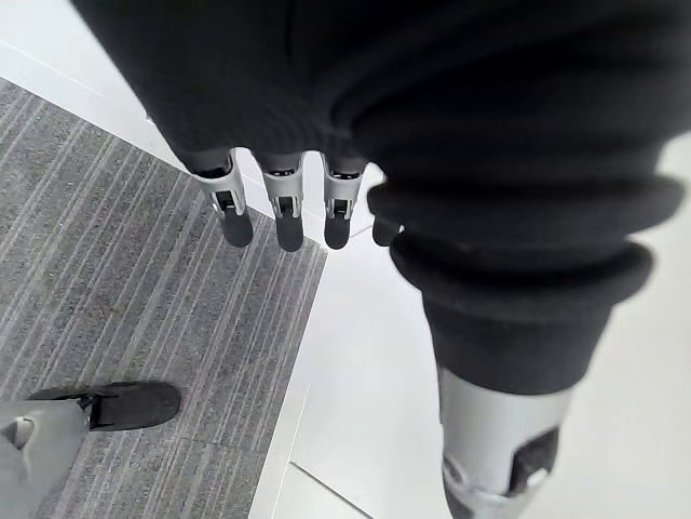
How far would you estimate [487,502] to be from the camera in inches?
2.60

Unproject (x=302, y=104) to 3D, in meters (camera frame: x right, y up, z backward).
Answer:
(-0.010, 0.030, -0.061)

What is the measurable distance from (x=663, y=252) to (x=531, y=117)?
0.856 ft

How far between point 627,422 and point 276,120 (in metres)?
0.267

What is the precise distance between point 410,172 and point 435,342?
0.111 ft

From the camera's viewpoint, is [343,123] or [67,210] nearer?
[343,123]

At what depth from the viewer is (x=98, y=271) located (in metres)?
0.488

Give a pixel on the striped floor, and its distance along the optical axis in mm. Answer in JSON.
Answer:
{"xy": [131, 304], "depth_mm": 505}

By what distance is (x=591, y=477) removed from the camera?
0.695ft

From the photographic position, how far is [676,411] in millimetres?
188

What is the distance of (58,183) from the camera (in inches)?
18.79

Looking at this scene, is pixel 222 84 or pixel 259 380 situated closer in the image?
pixel 222 84

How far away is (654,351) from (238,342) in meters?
0.558

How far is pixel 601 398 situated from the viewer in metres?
0.223

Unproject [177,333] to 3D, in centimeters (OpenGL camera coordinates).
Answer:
(-29.0, -10.7, -53.5)

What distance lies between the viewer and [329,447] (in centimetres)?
47.5

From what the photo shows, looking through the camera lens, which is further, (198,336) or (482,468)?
(198,336)

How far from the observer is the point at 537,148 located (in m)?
0.043
